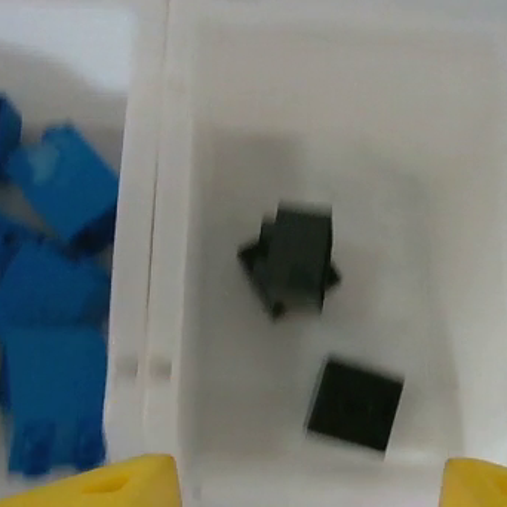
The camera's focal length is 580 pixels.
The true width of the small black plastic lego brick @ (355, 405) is 3.2 centimetres.
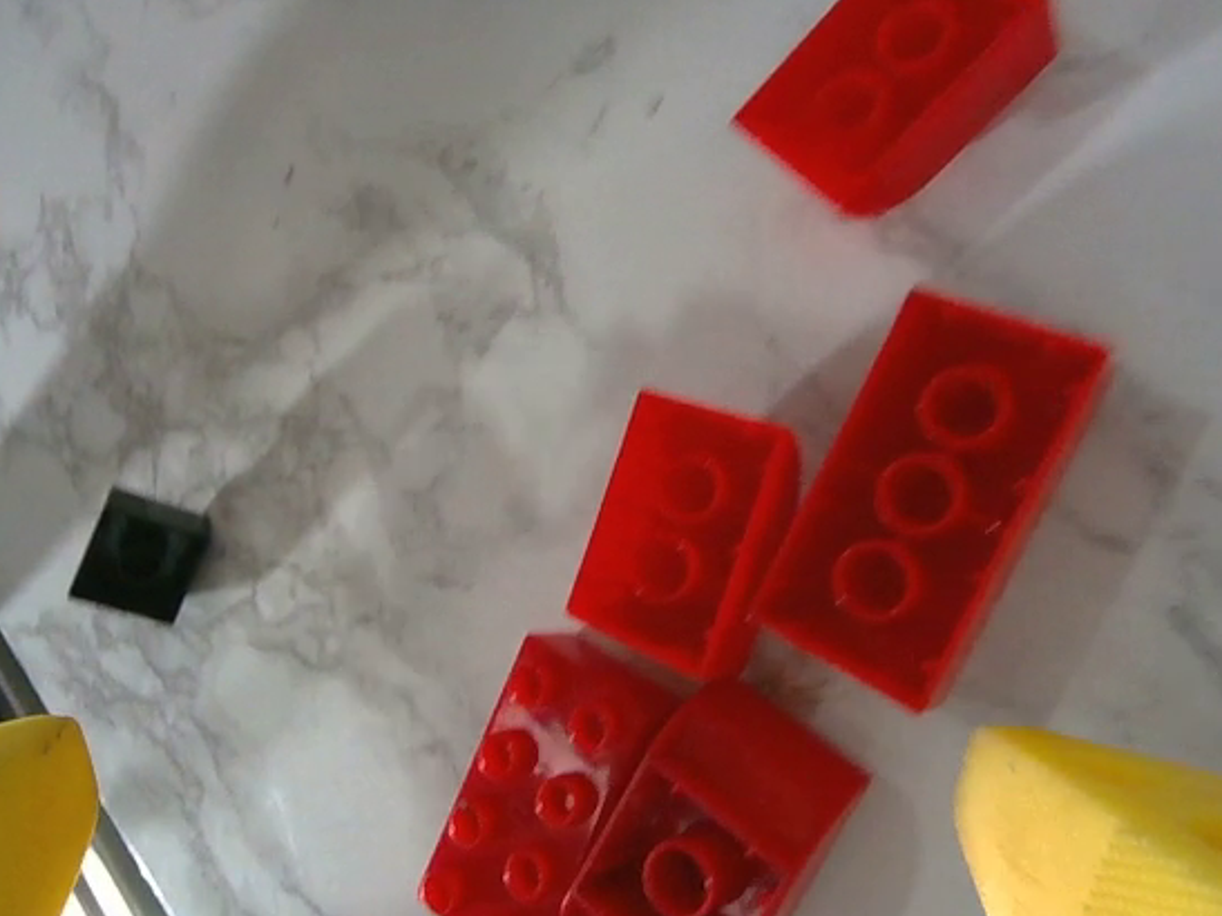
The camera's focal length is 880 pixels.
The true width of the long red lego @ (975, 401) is 3.2 centimetres.
